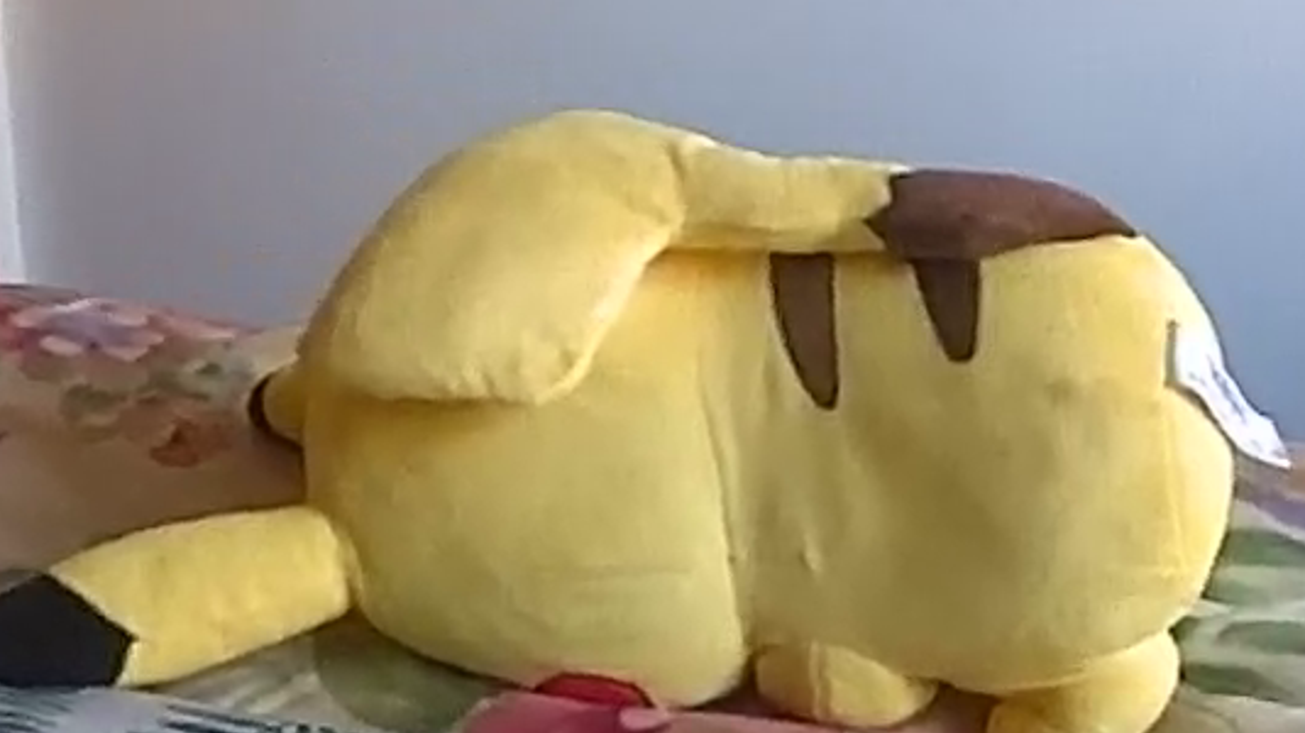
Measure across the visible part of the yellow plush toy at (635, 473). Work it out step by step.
Real size ~ 21.7 cm
Edges: (618, 680), (665, 130)
Apparent size = sqrt((665 - 618)**2 + (680 - 130)**2) = 552 px
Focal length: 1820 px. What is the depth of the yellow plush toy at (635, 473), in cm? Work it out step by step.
Distance = focal length * real size / apparent size = 1820 * 21.7 / 552 = 71.5 cm
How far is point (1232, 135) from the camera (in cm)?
160.5
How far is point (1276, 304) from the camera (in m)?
1.651
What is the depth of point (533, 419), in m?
0.682
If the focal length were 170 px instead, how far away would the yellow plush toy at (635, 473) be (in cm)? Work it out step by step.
Distance = focal length * real size / apparent size = 170 * 21.7 / 552 = 6.7 cm
